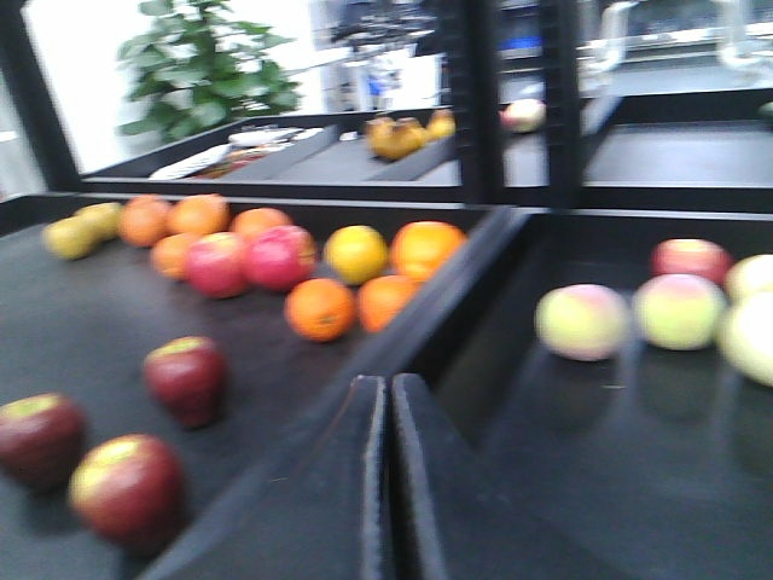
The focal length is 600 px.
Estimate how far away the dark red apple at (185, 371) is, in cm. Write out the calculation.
Physical size ~ 8.7 cm
Edge pixels: (170, 341), (210, 421)
Size in the image = sqrt((210 - 170)**2 + (421 - 341)**2) = 89 px
Distance = focal length * physical size / size in the image = 600 * 8.7 / 89 = 58.7 cm
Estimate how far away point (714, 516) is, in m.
0.42
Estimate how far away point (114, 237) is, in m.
1.21
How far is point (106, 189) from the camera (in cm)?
141.9
